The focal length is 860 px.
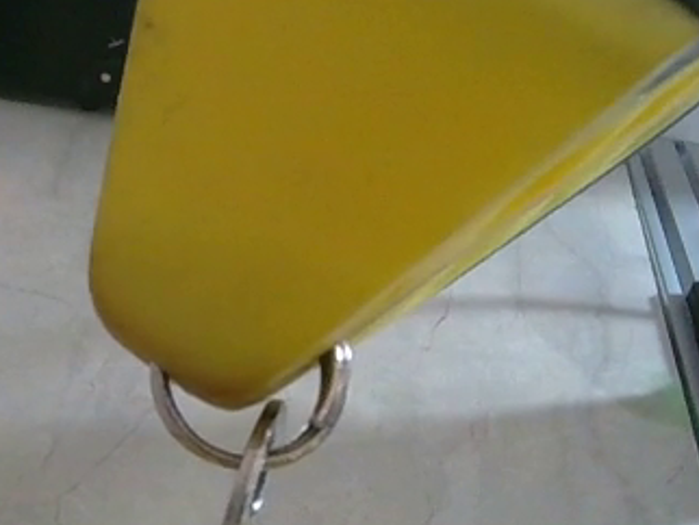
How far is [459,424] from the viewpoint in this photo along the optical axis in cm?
37.8

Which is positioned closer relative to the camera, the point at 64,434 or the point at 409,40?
the point at 409,40

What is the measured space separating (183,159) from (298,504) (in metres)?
0.285

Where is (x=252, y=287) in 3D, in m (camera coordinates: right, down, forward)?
(-0.007, 0.002, 0.057)

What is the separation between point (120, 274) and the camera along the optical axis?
0.194ft

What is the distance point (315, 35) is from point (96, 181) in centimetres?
45.5

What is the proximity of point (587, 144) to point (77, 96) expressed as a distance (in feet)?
1.728

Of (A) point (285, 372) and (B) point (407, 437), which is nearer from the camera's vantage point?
(A) point (285, 372)

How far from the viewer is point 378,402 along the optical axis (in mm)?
379

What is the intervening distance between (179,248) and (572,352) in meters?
0.402

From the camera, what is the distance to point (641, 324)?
471mm

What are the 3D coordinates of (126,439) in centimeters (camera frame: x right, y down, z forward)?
(-8.8, 7.0, 32.9)

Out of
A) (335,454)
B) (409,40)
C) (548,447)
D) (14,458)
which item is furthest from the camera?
(548,447)

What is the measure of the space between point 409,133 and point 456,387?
0.354 metres

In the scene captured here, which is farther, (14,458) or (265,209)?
(14,458)

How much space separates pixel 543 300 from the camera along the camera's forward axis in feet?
1.550

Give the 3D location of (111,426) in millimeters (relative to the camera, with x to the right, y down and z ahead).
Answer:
(-95, 66, 332)

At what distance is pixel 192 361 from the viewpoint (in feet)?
0.198

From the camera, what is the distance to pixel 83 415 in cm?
33.4

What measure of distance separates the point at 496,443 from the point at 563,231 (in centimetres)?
20.2

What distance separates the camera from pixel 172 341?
6.0 centimetres

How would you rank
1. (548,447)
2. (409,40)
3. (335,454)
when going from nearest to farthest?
(409,40)
(335,454)
(548,447)

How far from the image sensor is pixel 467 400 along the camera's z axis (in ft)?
1.285
